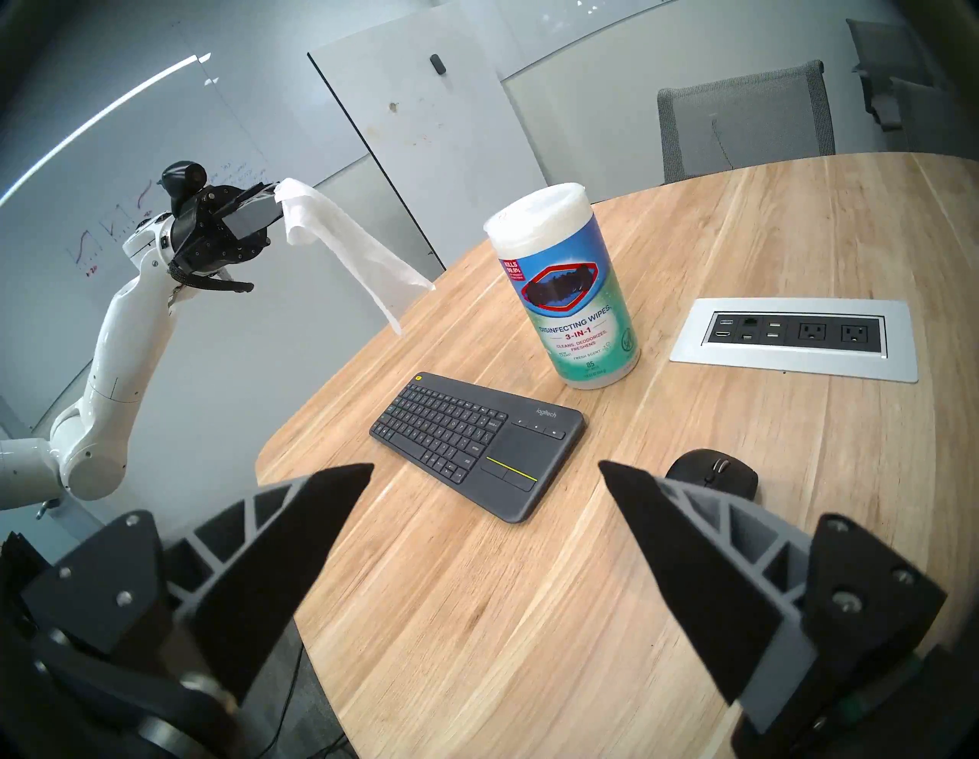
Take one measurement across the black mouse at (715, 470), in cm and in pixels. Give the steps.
Actual size ~ 6.3 cm
Edge pixels: (676, 460), (758, 482)
Size in pixels = sqrt((758 - 676)**2 + (482 - 460)**2) = 85 px
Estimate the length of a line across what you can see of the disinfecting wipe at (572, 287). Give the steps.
Actual size ~ 9.6 cm
Edge pixels: (526, 310), (612, 268)
Size in pixels = sqrt((612 - 526)**2 + (310 - 268)**2) = 96 px
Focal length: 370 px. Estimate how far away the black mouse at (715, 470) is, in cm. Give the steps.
Distance = focal length * actual size / size in pixels = 370 * 6.3 / 85 = 27.4 cm
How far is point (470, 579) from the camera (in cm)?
33.3
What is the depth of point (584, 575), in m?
0.288
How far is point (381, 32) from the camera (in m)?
1.755
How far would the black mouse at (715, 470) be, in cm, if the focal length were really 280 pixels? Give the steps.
Distance = focal length * actual size / size in pixels = 280 * 6.3 / 85 = 20.8 cm
